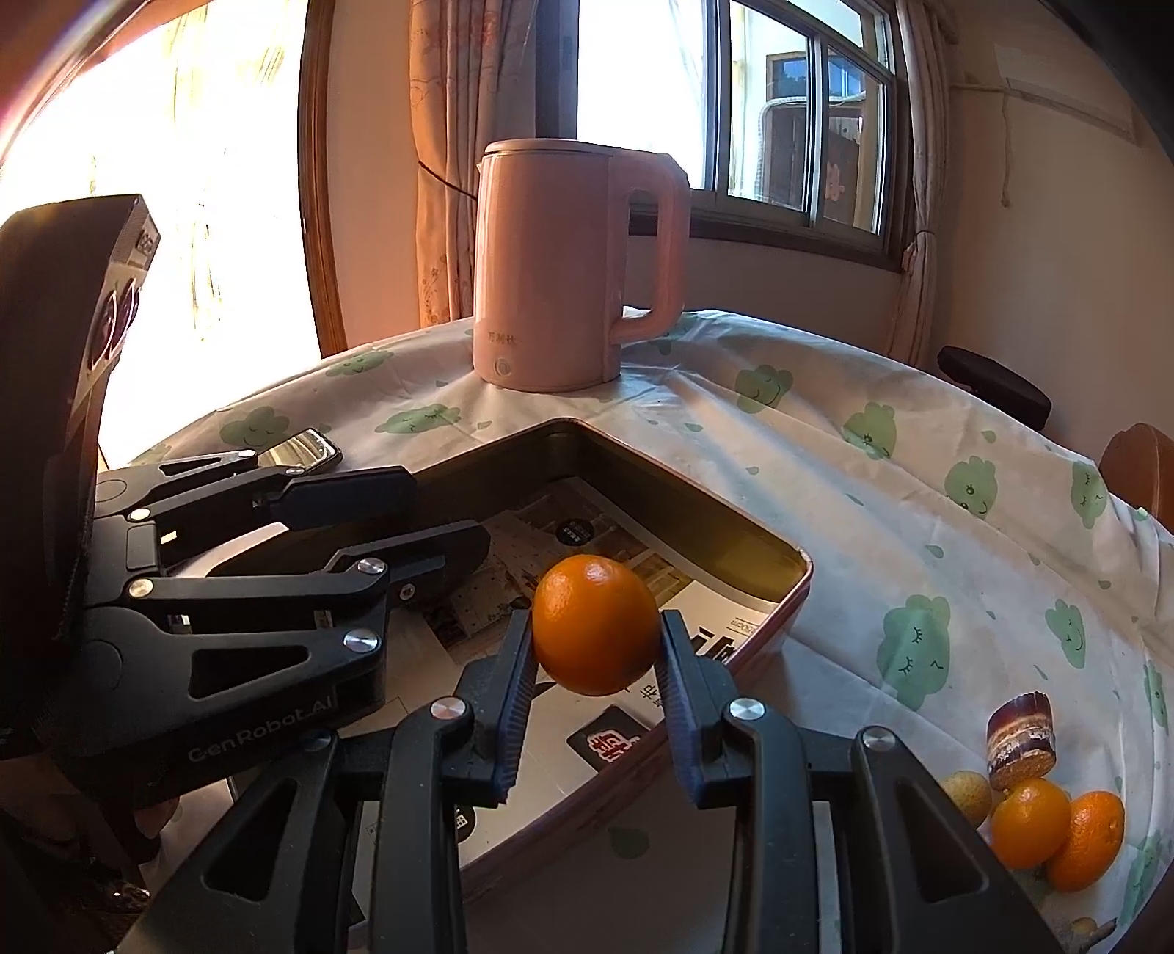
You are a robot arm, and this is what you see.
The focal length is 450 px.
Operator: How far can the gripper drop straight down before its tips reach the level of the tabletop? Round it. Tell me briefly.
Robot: I'd estimate 0.04 m.
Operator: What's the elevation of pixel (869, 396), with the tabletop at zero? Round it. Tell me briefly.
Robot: It's 0.04 m up.
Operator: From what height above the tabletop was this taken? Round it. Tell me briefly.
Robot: It's 0.15 m up.
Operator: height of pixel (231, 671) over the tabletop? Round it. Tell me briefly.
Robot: Its height is 0.09 m.
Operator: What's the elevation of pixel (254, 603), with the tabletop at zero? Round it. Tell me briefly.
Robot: Its height is 0.09 m.
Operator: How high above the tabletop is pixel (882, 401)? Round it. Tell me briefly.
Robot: Its height is 0.04 m.
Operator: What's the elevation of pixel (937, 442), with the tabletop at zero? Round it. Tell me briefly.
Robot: It's 0.03 m up.
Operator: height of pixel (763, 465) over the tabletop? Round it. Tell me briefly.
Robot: It's 0.00 m up.
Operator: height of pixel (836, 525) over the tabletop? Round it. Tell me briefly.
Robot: It's 0.00 m up.
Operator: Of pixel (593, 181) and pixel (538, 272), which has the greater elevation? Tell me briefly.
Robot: It's pixel (593, 181).
